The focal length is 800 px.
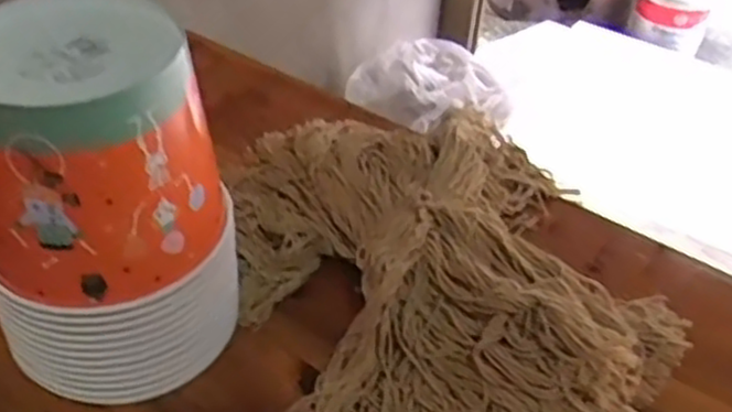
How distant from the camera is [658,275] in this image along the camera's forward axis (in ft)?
2.074

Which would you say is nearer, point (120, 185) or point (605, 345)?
point (120, 185)

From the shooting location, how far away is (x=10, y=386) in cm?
52.0

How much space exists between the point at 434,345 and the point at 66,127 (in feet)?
0.859

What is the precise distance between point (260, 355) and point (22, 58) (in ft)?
0.819

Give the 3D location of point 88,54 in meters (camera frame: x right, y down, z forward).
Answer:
(-0.158, -0.086, 0.450)

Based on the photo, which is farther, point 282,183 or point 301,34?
point 301,34

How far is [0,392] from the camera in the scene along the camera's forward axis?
0.516m

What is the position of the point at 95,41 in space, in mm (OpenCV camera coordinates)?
(-158, -96, 462)

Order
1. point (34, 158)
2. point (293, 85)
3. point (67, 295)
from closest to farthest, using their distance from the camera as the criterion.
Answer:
point (34, 158) → point (67, 295) → point (293, 85)

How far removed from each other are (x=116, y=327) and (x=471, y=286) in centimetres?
22.6

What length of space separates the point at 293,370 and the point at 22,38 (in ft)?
0.903

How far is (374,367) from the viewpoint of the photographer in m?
0.519

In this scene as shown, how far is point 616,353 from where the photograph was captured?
1.664 ft

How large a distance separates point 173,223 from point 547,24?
255.8 centimetres

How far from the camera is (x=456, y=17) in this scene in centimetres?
180.1

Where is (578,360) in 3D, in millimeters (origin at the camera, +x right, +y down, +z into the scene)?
(125, 92, 483)

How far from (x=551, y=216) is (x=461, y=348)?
0.697ft

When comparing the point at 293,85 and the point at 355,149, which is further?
the point at 293,85

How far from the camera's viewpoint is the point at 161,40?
44.9cm

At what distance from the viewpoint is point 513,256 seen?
55.3cm

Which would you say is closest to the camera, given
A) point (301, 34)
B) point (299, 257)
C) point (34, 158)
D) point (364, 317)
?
point (34, 158)

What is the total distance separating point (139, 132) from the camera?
423 millimetres
